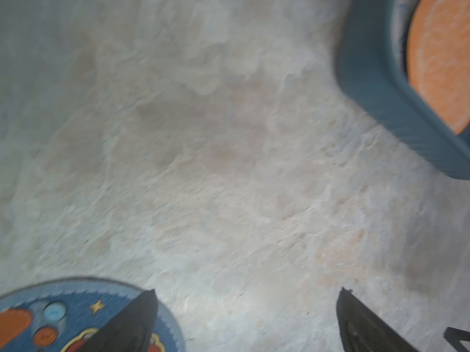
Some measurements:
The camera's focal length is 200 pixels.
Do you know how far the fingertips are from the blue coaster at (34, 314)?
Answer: 6.4 in.
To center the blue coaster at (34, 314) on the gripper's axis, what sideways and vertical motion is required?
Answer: 6.0 in to the left and 2.1 in down.
